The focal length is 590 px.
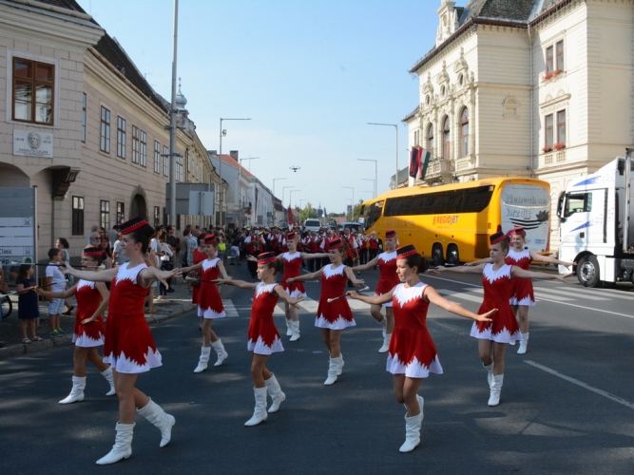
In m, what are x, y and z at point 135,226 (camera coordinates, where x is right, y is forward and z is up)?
(-1.50, 4.83, 0.09)

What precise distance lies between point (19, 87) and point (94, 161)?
580cm

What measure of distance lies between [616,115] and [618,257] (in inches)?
683

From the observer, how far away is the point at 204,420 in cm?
580

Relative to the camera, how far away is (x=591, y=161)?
31.6 m

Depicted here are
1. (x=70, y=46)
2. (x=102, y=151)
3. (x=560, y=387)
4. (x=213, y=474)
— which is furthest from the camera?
(x=102, y=151)

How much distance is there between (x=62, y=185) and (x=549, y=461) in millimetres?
17163

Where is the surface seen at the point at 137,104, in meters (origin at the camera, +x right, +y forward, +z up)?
(-8.50, 27.63, 6.32)

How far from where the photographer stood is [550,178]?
1381 inches

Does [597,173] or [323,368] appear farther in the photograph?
[597,173]

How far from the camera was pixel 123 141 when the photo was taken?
85.4 ft

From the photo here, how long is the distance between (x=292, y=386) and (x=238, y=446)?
2072mm

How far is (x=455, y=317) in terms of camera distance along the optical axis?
1249cm

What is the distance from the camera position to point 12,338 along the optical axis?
9.77 m

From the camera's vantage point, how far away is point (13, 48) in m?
16.1

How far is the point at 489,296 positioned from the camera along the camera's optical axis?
6669 mm

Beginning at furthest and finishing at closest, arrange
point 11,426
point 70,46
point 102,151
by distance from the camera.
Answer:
1. point 102,151
2. point 70,46
3. point 11,426

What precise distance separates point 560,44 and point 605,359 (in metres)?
31.1

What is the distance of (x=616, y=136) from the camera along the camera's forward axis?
31.8 metres

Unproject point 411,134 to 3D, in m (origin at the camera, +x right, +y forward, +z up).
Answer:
(8.90, 55.50, 9.75)

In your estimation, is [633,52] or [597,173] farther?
[633,52]

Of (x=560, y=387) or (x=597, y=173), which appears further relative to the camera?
(x=597, y=173)

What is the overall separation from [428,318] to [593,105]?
981 inches
